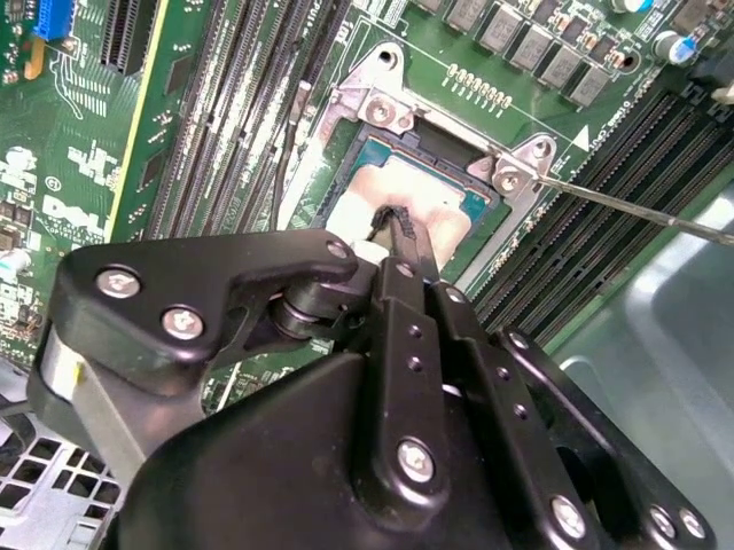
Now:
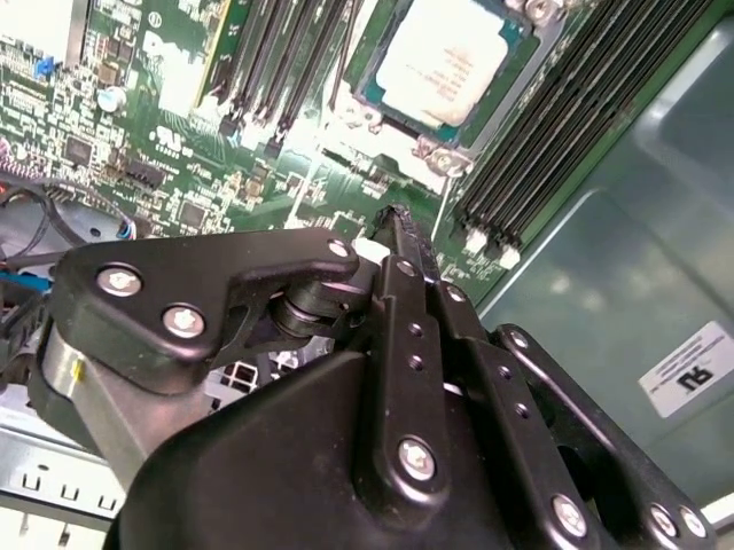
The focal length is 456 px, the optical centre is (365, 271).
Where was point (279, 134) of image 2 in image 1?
hidden
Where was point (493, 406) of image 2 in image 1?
on the gripper
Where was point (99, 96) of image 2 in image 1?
out of view
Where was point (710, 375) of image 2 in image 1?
out of view
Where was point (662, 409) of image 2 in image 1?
out of view
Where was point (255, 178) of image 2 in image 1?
hidden
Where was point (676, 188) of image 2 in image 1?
[669, 405]
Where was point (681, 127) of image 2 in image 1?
[678, 317]
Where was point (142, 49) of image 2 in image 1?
[46, 208]
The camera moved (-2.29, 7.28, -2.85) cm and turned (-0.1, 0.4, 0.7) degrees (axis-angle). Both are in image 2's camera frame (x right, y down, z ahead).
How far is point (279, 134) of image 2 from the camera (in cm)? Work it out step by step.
Same point in image 1: hidden, so can't triangulate
Estimated depth ≈ 19.9 cm
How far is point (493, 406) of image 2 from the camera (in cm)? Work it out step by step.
Same point in image 1: it moves with the camera, so can't triangulate
Estimated depth ≈ 8.6 cm
